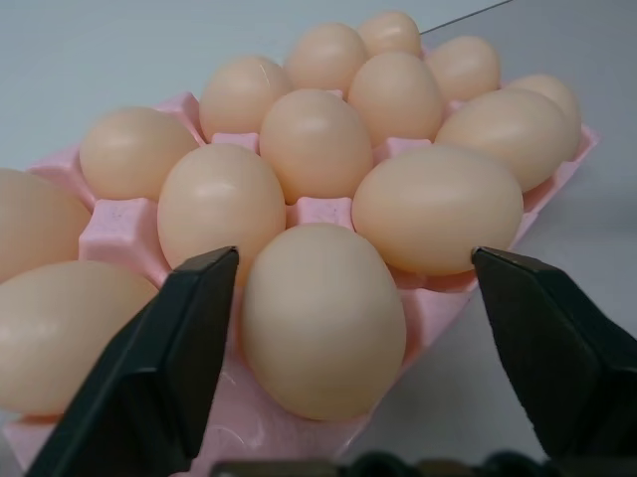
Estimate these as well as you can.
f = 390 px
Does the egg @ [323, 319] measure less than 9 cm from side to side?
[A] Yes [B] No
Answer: A
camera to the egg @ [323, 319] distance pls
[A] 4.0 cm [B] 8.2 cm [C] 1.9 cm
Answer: B
